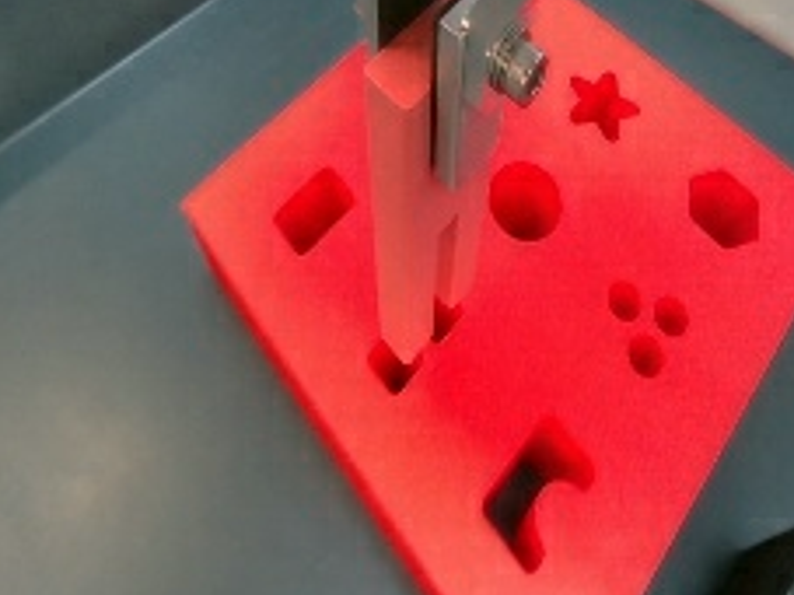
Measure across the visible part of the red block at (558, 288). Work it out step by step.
Real span: about 23.0 cm
Edge pixels: (350, 473), (738, 131)
Span in the image = sqrt((738 - 350)^2 + (473 - 131)^2) = 517 px
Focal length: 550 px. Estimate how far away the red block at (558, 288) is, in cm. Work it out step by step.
Distance = focal length * real span / span in the image = 550 * 23.0 / 517 = 24.5 cm
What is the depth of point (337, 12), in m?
0.39
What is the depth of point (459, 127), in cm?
13.1
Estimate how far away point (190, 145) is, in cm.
34.2
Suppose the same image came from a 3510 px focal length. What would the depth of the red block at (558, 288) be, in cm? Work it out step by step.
Distance = focal length * real span / span in the image = 3510 * 23.0 / 517 = 156.2 cm
